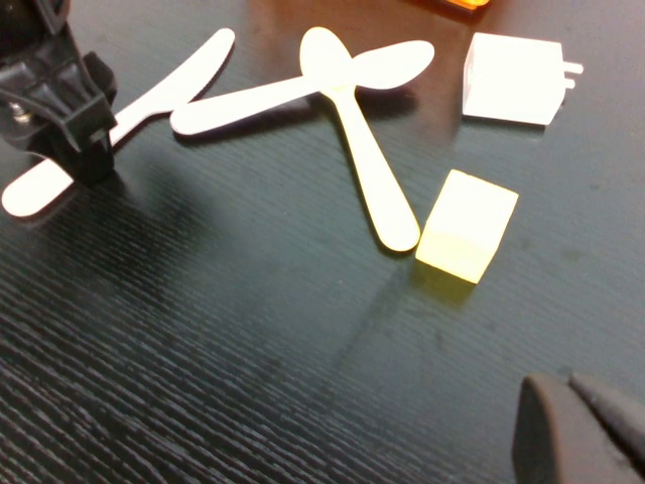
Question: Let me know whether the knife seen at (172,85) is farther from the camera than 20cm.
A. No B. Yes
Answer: B.

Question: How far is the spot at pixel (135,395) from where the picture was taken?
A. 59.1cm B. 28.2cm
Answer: B.

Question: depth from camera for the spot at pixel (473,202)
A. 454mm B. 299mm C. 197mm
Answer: B.

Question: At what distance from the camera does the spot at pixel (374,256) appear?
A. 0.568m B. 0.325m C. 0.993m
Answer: B.

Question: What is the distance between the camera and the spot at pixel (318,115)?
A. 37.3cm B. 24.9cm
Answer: A.

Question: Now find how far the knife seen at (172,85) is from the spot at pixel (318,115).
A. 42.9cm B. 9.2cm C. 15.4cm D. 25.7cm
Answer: B.

